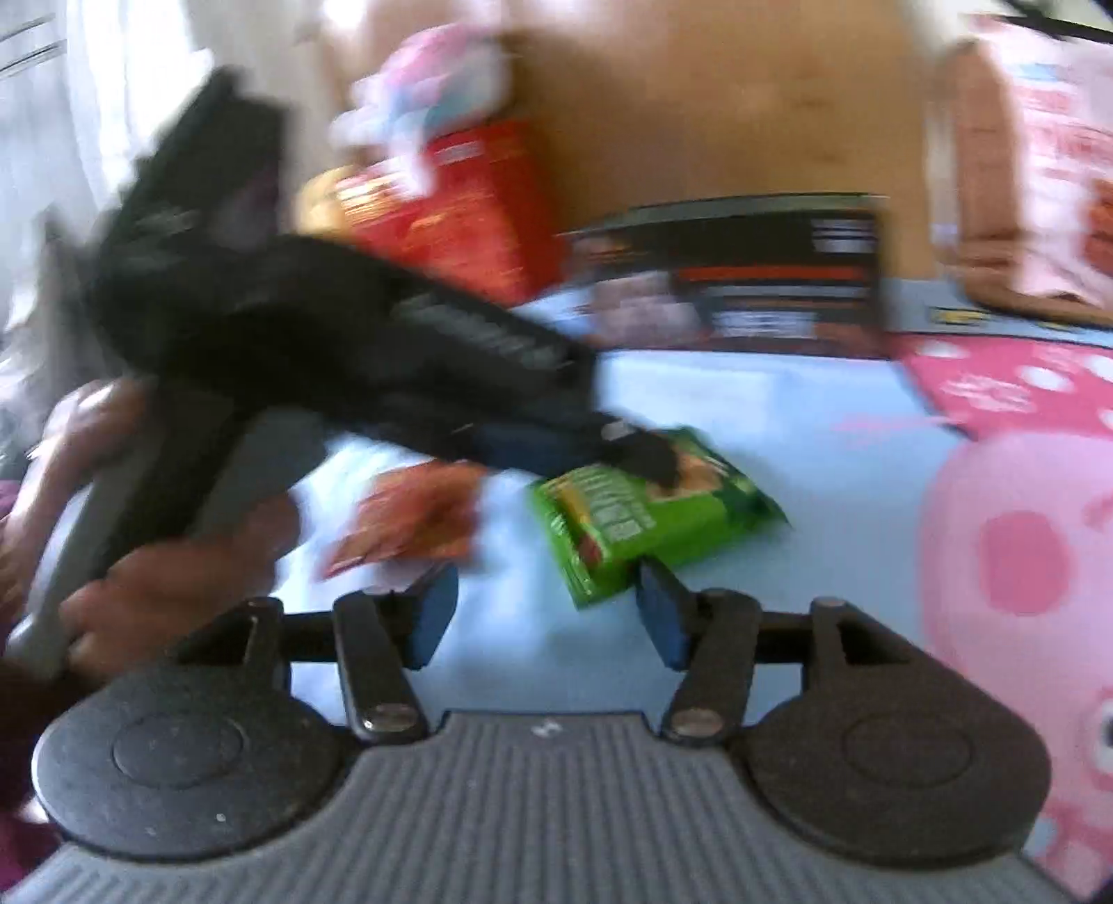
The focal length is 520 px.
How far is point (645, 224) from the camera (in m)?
0.29
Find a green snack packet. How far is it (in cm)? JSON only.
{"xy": [604, 519], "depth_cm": 17.2}
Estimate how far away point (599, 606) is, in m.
0.16
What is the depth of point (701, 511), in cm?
16.2
